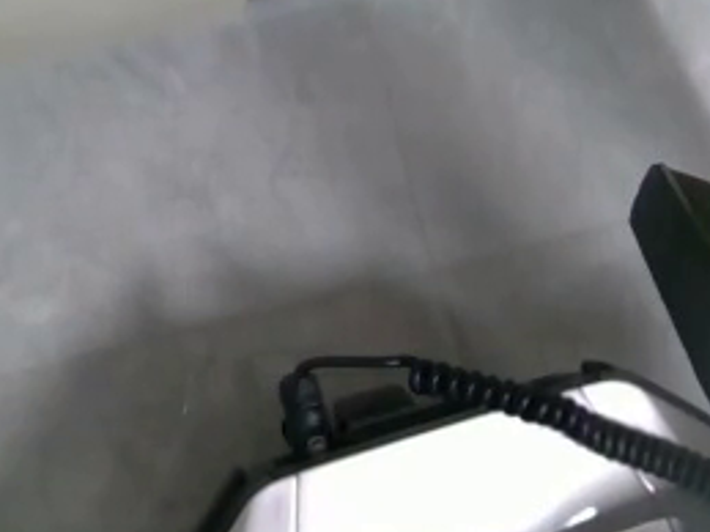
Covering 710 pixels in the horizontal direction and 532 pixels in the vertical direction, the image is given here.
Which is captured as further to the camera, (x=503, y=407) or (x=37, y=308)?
(x=37, y=308)

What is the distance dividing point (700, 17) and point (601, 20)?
0.311 feet

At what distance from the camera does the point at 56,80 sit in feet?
2.304

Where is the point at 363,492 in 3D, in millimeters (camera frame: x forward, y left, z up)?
(508, -2, -127)

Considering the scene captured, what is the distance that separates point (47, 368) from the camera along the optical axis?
0.690 metres

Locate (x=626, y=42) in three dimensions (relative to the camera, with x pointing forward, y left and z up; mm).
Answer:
(818, -237, 199)

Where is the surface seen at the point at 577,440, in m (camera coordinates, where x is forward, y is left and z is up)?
(0.521, -0.122, -0.097)

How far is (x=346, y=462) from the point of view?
1.657 feet

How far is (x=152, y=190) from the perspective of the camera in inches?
28.18

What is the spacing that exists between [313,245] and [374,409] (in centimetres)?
22.2

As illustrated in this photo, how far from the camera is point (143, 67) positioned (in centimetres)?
71.9

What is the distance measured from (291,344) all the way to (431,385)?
0.233 m

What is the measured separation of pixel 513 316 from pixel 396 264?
4.41 inches

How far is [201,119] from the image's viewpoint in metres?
0.728

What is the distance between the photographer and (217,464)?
0.720 m

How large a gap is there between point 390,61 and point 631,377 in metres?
0.350

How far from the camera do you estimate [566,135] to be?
0.801m

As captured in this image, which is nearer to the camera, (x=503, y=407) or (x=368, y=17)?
(x=503, y=407)

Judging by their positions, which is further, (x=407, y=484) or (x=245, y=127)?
(x=245, y=127)

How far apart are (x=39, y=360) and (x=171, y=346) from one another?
0.347 ft

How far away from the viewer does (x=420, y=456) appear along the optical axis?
51.4 cm
